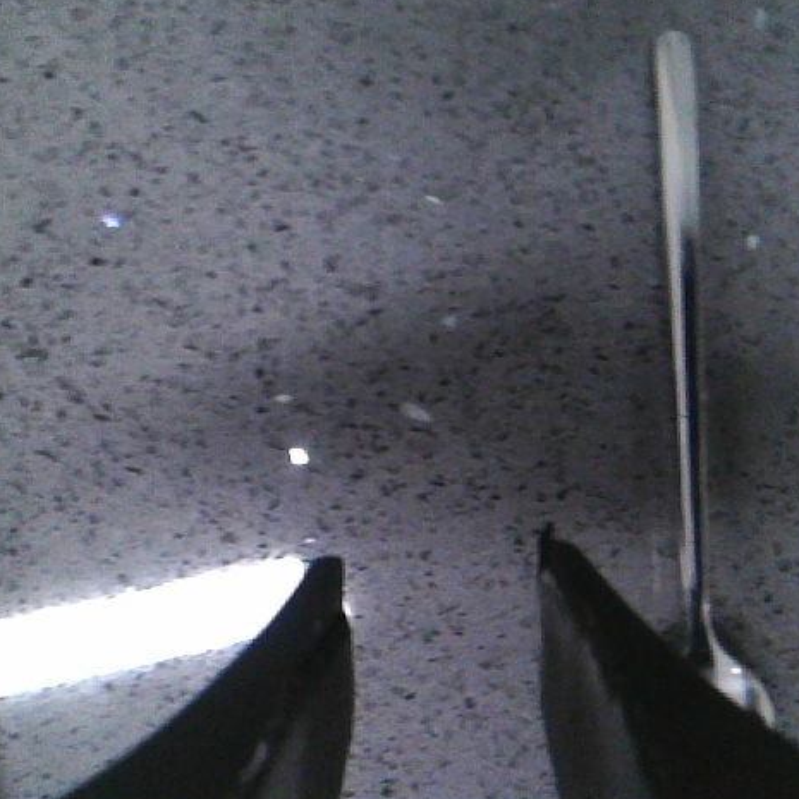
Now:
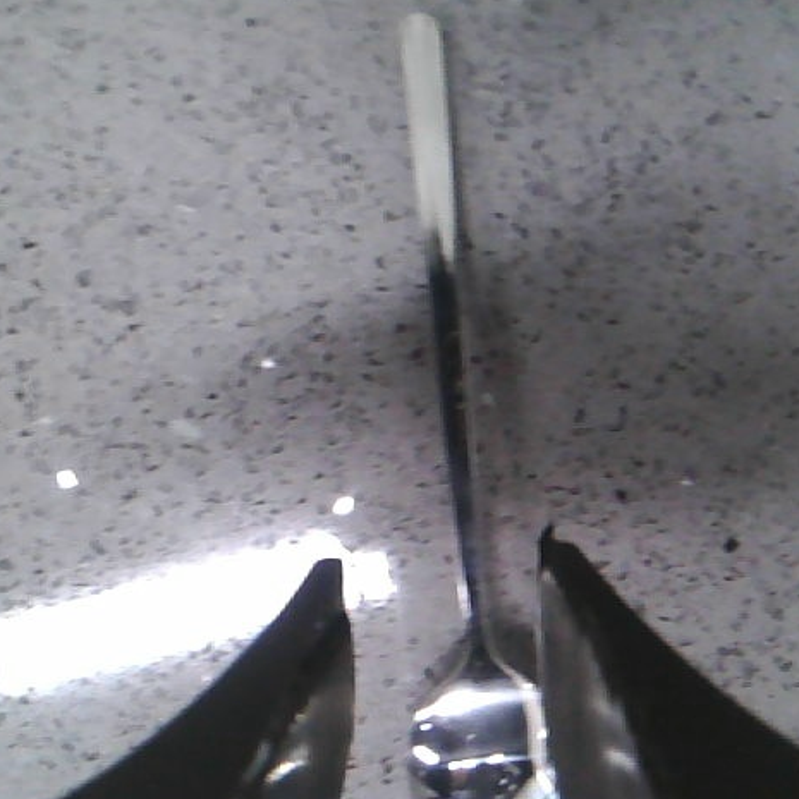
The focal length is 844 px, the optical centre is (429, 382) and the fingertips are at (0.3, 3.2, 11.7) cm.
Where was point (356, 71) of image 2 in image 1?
[607, 80]
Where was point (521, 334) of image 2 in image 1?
[742, 337]
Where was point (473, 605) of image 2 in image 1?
[695, 596]
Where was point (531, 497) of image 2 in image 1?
[742, 494]
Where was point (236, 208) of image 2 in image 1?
[482, 203]
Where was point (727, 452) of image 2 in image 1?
out of view
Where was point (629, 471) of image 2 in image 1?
out of view
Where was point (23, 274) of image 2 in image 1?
[273, 255]
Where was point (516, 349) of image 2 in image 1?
[736, 351]
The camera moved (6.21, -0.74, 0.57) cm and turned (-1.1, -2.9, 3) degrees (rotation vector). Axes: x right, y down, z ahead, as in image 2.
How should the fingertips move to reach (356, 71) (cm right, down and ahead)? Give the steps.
Match in image 1: (607, 80)
Lens distortion: small
With the camera's turn undone = (607, 80) rotated by (1.1, 2.9, -3) degrees = (637, 48)
Disparity in x = 637 - 356 = 281 px
Pixels from centre = 637 - 429 = 208 px
Depth = (focal length * move right - pixels from centre * move ahead) / disparity = (844 * 6.21 - 208 * 0.57) / 281 = (5241.24 - 118.56) / 281 = 5122.68 / 281 = 18.2 cm
Right of the camera = (x - centre x) * depth / focal length = (356 - 429) * 18.2 / 844 = -1.6 cm
Down from the camera = (y - centre y) * depth / focal length = (71 - 382) * 18.2 / 844 = -6.7 cm
Offset = (right, down, depth) - fingertips = (-1.6, -6.7, 18.2) - (0.3, 3.2, 11.7) = (-1.9, -9.9, 6.5) cm
Between the fingers? no
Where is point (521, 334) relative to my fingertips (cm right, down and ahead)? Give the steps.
Match in image 1: (742, 337)
Lens distortion: small
With the camera's turn undone = (742, 337) rotated by (1.1, 2.9, -3) degrees = (789, 302)
Disparity in x = 789 - 521 = 268 px
Pixels from centre = 789 - 429 = 360 px
Depth = (focal length * move right - pixels from centre * move ahead) / disparity = (844 * 6.21 - 360 * 0.57) / 268 = (5241.24 - 205.2) / 268 = 5036.04 / 268 = 18.8 cm
Right of the camera = (x - centre x) * depth / focal length = (521 - 429) * 18.8 / 844 = 2.0 cm
Down from the camera = (y - centre y) * depth / focal length = (334 - 382) * 18.8 / 844 = -1.1 cm
Offset = (right, down, depth) - fingertips = (2.0, -1.1, 18.8) - (0.3, 3.2, 11.7) = (1.7, -4.3, 7.1) cm
Between the fingers? no
